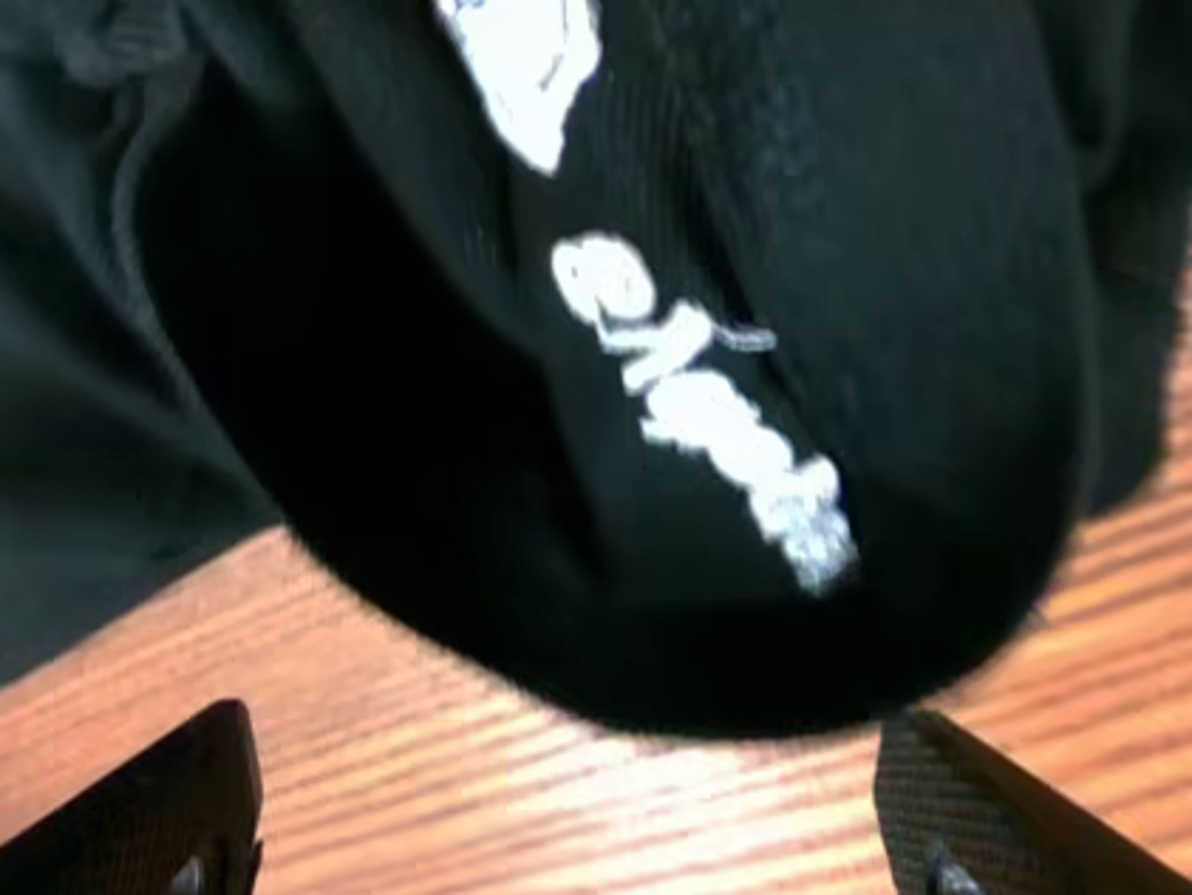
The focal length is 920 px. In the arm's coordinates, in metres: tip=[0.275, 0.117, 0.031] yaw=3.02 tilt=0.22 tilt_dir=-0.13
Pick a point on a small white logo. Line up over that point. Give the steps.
Small white logo: pixel (700, 417)
Where the gripper would land: (656, 528)
Error right in the image ≈ 0.007 m
Error up in the image ≈ 0.027 m
Image right, in the arm's axes = (cos(yaw), sin(yaw)) = (cos(3.02), sin(3.02)) = (-0.993, 0.121)
Image up, in the arm's axes = (-sin(yaw), cos(yaw)) = (-0.121, -0.993)
Move = error right × image right + error up × image up = 0.007 × (-0.993, 0.121) + 0.027 × (-0.121, -0.993) = (-0.010, -0.026) m
Target = tip + move = (0.275, 0.117) + (-0.010, -0.026) = (0.265, 0.091) m
Length of the move = √((-0.010)² + (-0.026)²) = 0.028 m
Already lined up (within 0.02 m)? 0.028 ≥ 0.02, so no
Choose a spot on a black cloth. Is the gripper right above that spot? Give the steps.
Black cloth: pixel (901, 182)
Where the gripper would land: (656, 528)
Error right in the image ≈ 0.026 m
Error up in the image ≈ 0.054 m
Image right, in the arm's axes = (cos(yaw), sin(yaw)) = (cos(3.02), sin(3.02)) = (-0.993, 0.121)
Image up, in the arm's axes = (-sin(yaw), cos(yaw)) = (-0.121, -0.993)
Move = error right × image right + error up × image up = 0.026 × (-0.993, 0.121) + 0.054 × (-0.121, -0.993) = (-0.032, -0.050) m
Target = tip + move = (0.275, 0.117) + (-0.032, -0.050) = (0.243, 0.067) m
Length of the move = √((-0.032)² + (-0.050)²) = 0.059 m
Lined up (within 0.02 m)? 0.059 ≥ 0.02, so no
